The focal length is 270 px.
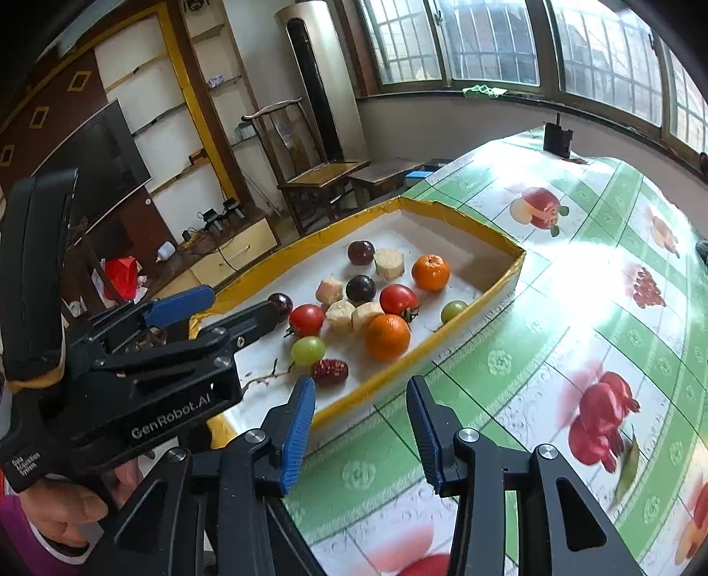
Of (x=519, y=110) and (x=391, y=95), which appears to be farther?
(x=391, y=95)

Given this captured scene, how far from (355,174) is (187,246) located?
4.153 ft

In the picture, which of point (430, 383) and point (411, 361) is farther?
point (430, 383)

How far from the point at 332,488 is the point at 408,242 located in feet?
0.873

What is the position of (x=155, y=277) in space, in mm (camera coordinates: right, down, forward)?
(-1379, -258, 1494)

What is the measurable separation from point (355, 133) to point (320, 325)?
1.892 metres

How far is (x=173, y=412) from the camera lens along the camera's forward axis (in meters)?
0.075

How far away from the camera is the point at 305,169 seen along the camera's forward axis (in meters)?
1.598

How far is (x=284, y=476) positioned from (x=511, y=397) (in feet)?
0.570

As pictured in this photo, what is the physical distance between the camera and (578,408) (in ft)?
0.482

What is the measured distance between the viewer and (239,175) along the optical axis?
1632 mm

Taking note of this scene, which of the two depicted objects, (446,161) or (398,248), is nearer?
(398,248)

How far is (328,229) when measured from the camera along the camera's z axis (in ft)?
0.999

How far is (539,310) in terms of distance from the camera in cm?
21.5

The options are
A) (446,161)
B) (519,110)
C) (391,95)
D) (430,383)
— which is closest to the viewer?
(430,383)

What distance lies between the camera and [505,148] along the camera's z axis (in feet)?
1.177

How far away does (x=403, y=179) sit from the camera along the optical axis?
1265mm

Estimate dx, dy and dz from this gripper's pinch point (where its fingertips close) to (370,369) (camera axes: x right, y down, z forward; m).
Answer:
(0.011, 0.007, 0.088)

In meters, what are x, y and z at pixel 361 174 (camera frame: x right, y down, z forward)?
(0.032, -0.747, 1.319)

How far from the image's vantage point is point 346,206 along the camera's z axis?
189.8 centimetres

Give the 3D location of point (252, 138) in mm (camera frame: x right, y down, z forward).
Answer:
(-742, -1260, 1554)

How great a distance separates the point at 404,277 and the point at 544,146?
42.8 centimetres

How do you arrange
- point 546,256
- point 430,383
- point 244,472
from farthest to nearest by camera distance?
1. point 546,256
2. point 430,383
3. point 244,472

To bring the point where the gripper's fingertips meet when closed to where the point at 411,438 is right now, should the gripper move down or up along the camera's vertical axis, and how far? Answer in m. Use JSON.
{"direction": "down", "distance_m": 0.049}

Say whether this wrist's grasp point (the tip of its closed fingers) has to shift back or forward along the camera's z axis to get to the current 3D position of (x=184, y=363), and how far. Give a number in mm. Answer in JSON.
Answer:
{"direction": "back", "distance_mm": 32}

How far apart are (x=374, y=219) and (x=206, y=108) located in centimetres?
181.6

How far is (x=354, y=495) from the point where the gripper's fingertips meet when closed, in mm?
87
